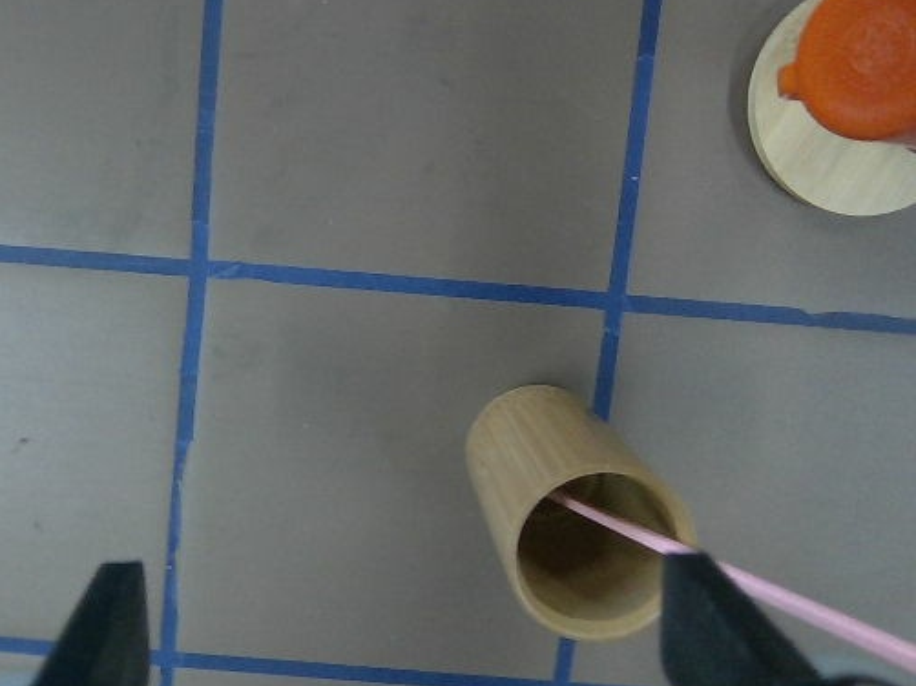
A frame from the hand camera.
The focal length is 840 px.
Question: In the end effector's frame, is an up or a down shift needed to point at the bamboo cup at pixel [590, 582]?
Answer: Down.

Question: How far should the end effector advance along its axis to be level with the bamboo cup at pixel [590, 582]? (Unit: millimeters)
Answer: Around 238 millimeters.

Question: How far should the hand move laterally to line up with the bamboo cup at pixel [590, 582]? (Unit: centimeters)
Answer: 11.0 centimeters to the right.

